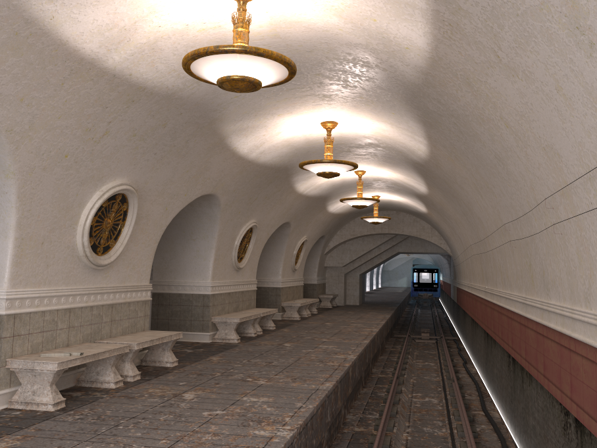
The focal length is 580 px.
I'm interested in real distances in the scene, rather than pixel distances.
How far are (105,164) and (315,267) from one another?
1701 centimetres

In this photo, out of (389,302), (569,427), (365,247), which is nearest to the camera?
(569,427)

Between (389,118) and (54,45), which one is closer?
(54,45)

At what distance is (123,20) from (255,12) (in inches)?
49.4

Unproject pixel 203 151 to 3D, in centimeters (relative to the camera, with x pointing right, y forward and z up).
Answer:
(-148, 908, 113)

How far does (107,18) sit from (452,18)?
9.92 ft

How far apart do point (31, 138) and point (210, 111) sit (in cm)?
270

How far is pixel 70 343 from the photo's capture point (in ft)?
24.0

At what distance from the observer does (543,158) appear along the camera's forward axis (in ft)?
15.7

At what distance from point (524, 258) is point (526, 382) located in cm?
195

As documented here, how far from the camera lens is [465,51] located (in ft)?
15.4

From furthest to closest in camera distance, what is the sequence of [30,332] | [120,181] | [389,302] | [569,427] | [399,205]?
1. [389,302]
2. [399,205]
3. [120,181]
4. [30,332]
5. [569,427]

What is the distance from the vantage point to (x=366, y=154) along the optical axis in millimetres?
12412

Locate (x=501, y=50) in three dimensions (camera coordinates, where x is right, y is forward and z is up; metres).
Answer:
(1.45, 4.12, 1.24)

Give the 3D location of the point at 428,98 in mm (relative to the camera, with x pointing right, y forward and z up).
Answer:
(1516, 6737, 1462)

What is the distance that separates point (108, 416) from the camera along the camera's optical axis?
593 centimetres

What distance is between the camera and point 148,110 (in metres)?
7.08

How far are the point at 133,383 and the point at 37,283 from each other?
185cm

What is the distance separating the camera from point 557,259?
212 inches

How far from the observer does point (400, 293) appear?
42.7 metres

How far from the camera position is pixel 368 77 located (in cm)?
716

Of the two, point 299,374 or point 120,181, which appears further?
point 299,374

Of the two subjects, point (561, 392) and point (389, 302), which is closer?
point (561, 392)
